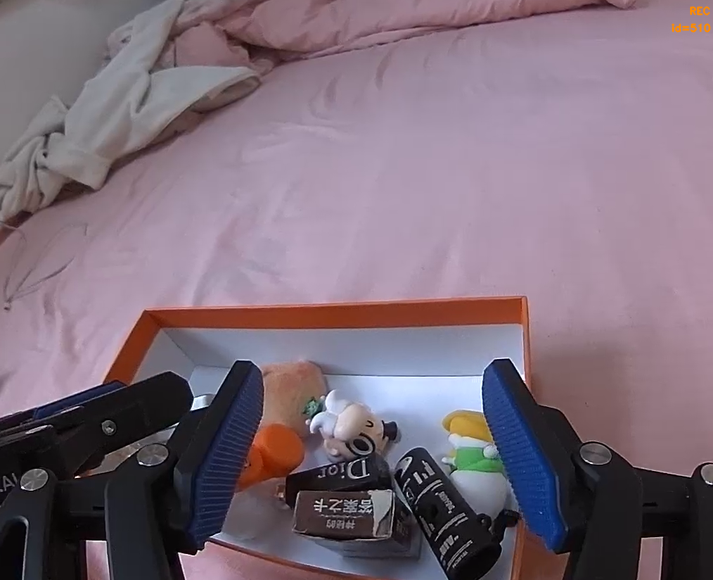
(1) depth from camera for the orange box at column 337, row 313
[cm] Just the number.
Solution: 21.9
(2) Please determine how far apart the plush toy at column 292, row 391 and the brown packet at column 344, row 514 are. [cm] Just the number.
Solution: 9.3
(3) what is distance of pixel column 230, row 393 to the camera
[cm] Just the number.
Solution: 9.8
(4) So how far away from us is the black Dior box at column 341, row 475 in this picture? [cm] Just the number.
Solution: 18.7
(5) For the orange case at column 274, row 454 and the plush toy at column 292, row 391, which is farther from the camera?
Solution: plush toy
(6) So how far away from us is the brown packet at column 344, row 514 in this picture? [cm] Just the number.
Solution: 15.0
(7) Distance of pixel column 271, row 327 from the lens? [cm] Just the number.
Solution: 24.5
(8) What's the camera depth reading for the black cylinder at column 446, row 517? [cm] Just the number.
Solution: 14.4
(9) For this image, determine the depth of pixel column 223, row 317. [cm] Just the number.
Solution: 25.1
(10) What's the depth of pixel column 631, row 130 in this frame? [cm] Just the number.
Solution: 33.0
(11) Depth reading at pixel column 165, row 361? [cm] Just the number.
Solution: 28.5
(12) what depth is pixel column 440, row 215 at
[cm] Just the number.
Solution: 34.3
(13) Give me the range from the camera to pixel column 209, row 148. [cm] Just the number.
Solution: 67.4
